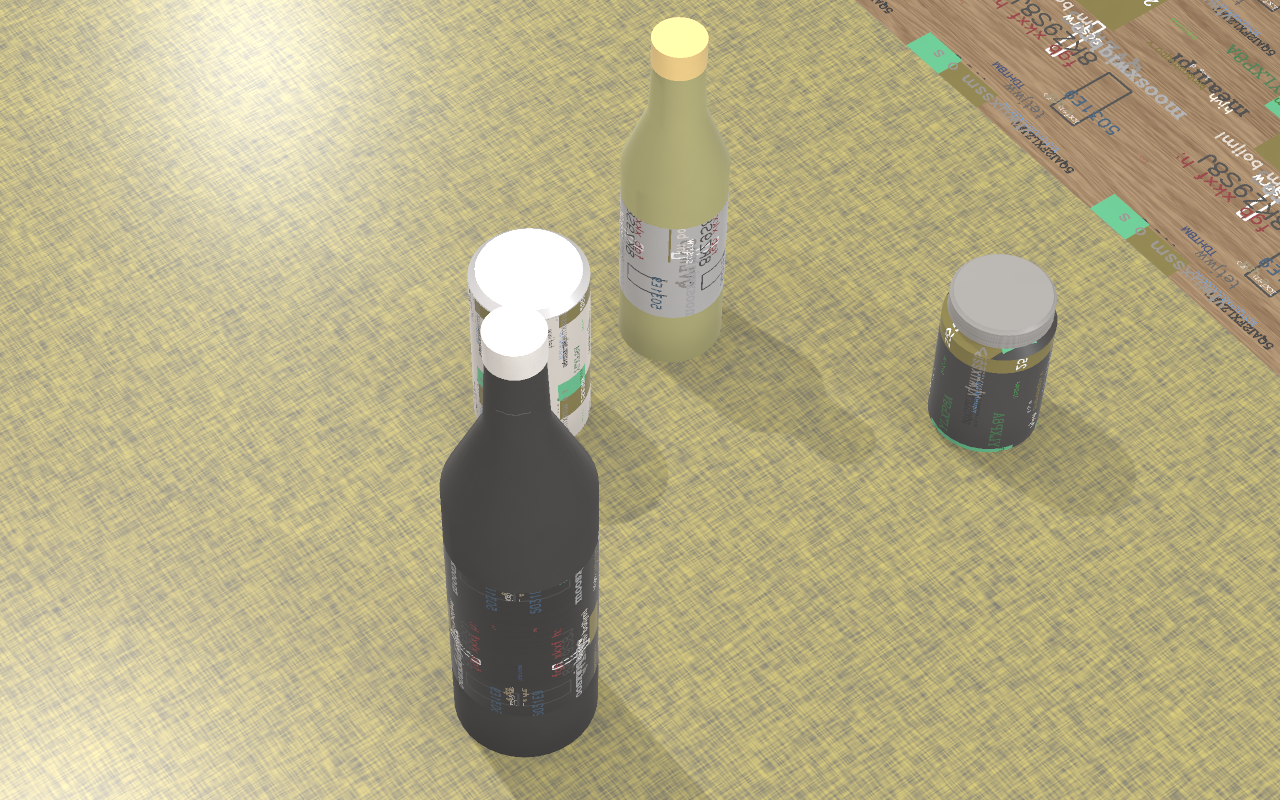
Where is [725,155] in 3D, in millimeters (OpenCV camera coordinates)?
(46, -133, 1542)

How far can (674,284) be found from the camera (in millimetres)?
1585

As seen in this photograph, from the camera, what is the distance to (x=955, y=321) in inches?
60.40

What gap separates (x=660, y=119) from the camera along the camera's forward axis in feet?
4.943

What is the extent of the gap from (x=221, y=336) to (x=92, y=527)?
0.149 meters

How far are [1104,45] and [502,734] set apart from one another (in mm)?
1865

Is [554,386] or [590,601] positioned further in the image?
[554,386]

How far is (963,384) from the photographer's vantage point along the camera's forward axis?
61.29 inches

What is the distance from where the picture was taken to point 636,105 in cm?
176.7

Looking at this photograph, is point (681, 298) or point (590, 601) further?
point (681, 298)

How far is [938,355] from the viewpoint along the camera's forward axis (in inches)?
61.75

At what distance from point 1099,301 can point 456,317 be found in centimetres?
37.8

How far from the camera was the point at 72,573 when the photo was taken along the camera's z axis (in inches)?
60.72

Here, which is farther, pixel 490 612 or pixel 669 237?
pixel 669 237

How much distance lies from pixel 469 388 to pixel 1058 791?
1.341 feet

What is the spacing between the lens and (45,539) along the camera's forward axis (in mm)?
1556

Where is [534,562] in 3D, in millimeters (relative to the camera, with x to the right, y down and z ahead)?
(-50, 77, 1338)

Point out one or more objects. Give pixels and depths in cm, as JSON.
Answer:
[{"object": "bottle", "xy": [521, 554], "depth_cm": 133.2}]
